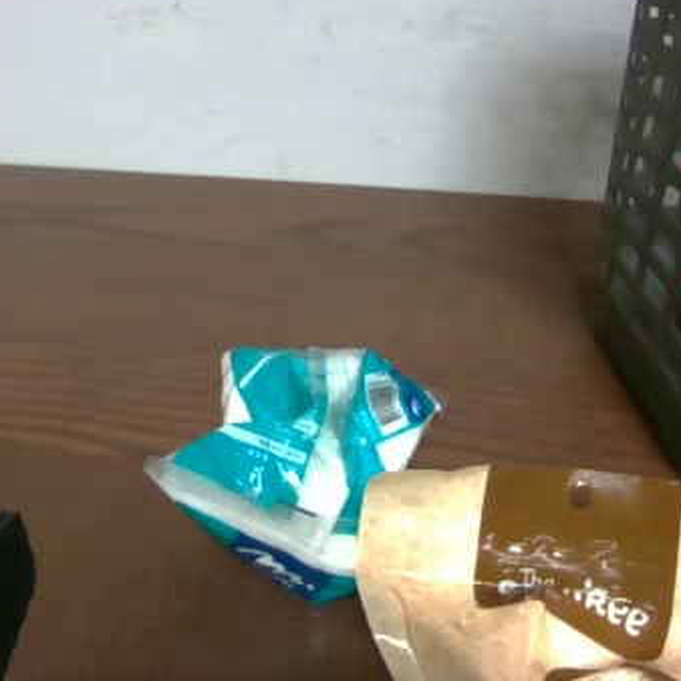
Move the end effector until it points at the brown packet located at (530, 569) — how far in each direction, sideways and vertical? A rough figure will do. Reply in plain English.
7 centimetres to the right and 11 centimetres down should do it.

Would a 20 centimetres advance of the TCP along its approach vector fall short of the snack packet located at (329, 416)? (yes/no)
no

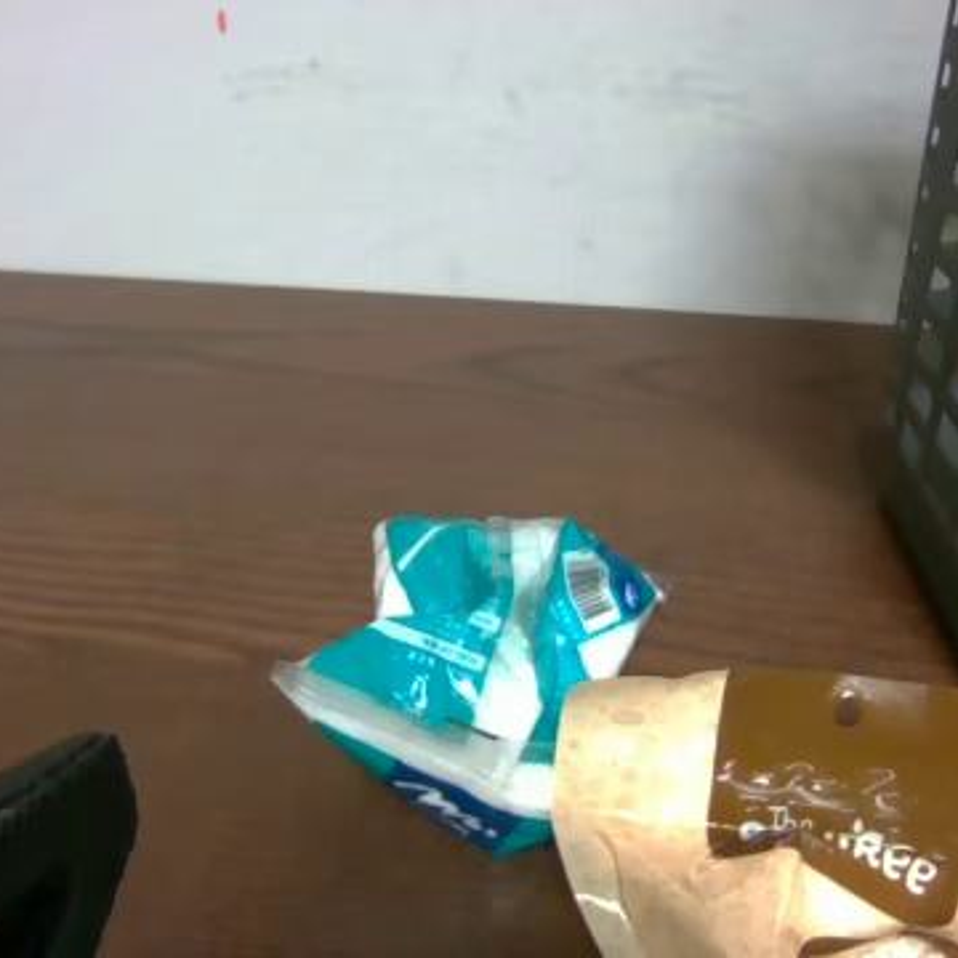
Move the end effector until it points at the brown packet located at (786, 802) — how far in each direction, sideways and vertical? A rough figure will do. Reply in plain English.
7 centimetres to the right and 10 centimetres down should do it.

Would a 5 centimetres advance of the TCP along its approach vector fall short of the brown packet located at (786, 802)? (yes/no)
yes

